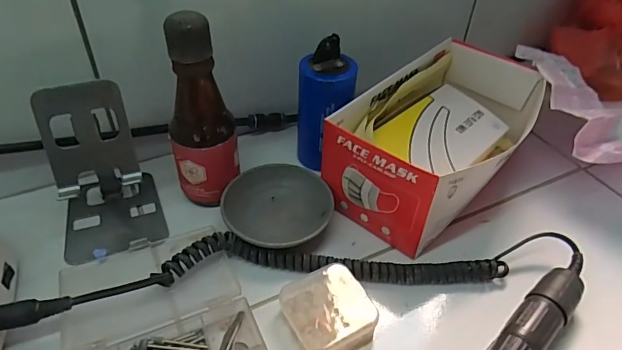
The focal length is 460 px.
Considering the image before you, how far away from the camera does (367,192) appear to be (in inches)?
14.17

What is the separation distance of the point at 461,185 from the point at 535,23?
0.384 metres

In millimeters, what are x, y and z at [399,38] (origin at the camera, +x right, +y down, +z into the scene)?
(121, -186, 623)

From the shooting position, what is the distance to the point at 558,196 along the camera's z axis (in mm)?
425

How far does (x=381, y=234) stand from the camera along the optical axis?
1.235ft

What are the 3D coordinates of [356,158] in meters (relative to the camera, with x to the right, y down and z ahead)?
(0.035, -0.012, 0.349)

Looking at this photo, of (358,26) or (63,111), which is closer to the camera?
(63,111)

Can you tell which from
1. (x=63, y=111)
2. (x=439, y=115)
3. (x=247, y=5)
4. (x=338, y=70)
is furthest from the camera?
(x=247, y=5)

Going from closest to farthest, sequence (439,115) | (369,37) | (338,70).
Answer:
(338,70), (439,115), (369,37)

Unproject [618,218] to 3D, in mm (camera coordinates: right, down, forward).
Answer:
(276, 39, 411)

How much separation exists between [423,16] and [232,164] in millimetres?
421

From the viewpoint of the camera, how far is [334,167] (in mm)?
372

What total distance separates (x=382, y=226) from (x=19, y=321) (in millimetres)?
259

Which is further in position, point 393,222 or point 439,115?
point 439,115

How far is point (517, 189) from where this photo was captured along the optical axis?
1.404 ft

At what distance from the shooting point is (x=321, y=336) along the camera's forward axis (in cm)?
31.0

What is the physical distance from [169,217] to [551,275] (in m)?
0.302

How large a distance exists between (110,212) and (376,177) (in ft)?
0.747

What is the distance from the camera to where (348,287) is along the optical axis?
0.323 metres

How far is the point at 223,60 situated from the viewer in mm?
511

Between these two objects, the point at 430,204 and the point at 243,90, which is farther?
the point at 243,90

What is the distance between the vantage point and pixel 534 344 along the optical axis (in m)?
0.291

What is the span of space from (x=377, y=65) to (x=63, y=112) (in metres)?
0.380
